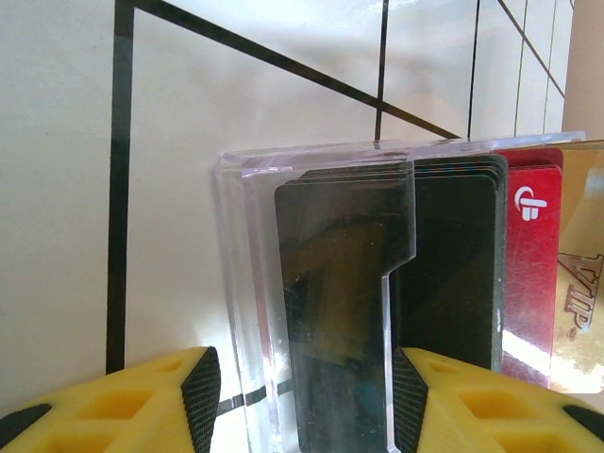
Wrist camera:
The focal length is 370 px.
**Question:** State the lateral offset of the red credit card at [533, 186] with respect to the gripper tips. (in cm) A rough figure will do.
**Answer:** 7 right

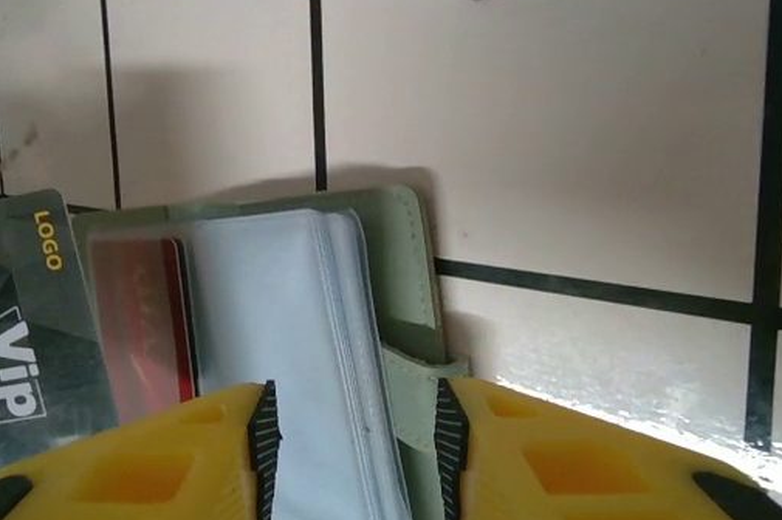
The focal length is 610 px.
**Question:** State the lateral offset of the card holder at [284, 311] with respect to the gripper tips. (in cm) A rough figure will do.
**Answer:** 2 left

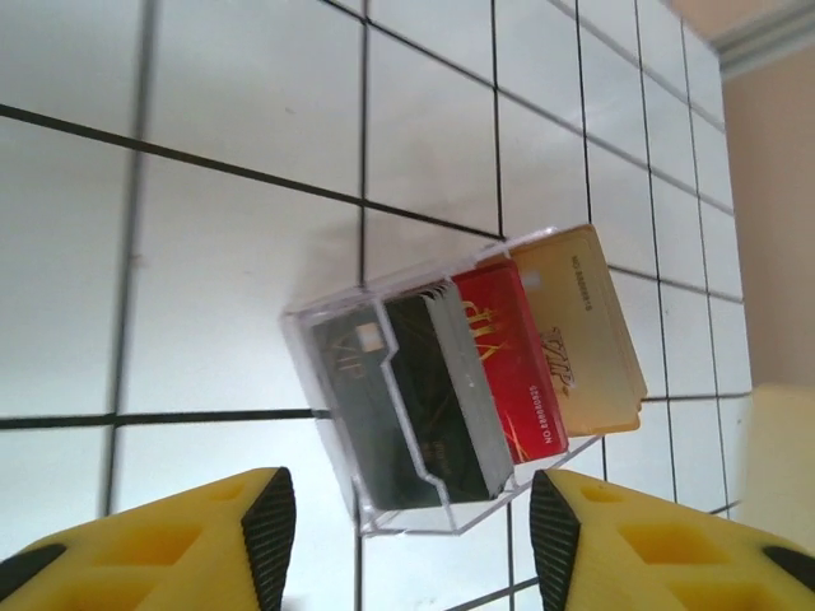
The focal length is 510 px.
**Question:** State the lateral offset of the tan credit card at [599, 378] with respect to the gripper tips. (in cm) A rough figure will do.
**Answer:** 9 right

